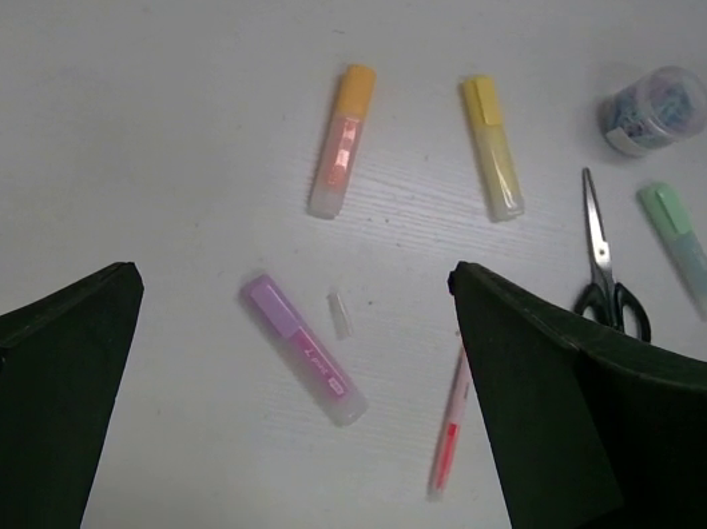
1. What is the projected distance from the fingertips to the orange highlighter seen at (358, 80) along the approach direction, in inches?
9.7 inches.
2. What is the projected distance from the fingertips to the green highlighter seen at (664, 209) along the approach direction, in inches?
7.4 inches.
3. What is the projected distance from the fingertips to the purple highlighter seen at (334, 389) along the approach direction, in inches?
1.9 inches.
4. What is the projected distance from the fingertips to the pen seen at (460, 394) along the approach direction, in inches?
2.2 inches.
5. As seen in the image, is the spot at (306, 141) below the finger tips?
No.
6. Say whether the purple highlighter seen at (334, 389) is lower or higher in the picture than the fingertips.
Lower.
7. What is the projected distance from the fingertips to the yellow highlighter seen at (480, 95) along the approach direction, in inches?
9.8 inches.
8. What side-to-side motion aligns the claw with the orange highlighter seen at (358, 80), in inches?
Right by 1.5 inches.
